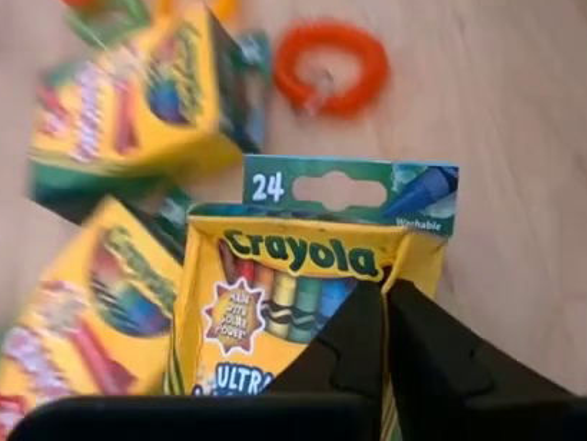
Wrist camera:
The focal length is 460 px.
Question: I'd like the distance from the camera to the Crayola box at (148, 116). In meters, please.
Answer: Depth: 0.210 meters.

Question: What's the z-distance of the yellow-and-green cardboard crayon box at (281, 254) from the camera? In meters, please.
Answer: Its depth is about 0.117 meters.

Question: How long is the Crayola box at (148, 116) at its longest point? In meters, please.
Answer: Approximately 0.124 meters.

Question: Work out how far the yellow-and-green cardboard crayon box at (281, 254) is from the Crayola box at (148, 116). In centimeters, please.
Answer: Around 12.9 centimeters, point to point.

